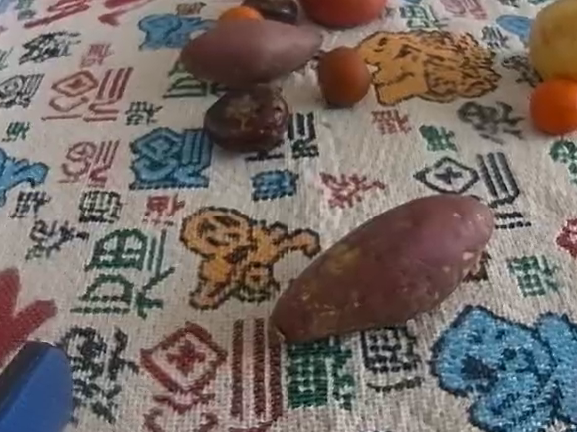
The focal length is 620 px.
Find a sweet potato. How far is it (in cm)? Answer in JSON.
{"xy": [410, 258], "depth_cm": 21.0}
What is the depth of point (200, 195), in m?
0.286
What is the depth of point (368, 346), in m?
0.220
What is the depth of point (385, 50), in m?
0.391
